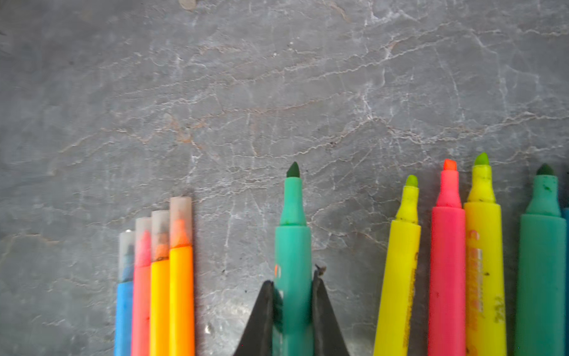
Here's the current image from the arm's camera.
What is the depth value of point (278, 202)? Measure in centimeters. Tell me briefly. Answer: The depth at point (278, 202) is 15.4 cm.
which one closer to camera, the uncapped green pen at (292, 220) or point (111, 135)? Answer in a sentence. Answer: Of the uncapped green pen at (292, 220) and point (111, 135), the shallower in depth is the uncapped green pen at (292, 220).
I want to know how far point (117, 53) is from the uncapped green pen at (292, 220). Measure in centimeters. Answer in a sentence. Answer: Going straight from point (117, 53) to the uncapped green pen at (292, 220) covers 29.2 cm.
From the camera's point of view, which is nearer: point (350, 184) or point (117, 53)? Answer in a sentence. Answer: In the comparison between point (350, 184) and point (117, 53), the closer to the camera is point (350, 184).
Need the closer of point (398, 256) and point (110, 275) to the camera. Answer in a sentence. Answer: When point (398, 256) and point (110, 275) are compared by distance to the camera, the closer is point (398, 256).
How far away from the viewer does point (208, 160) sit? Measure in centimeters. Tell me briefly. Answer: The camera is separated from point (208, 160) by 18.0 cm.
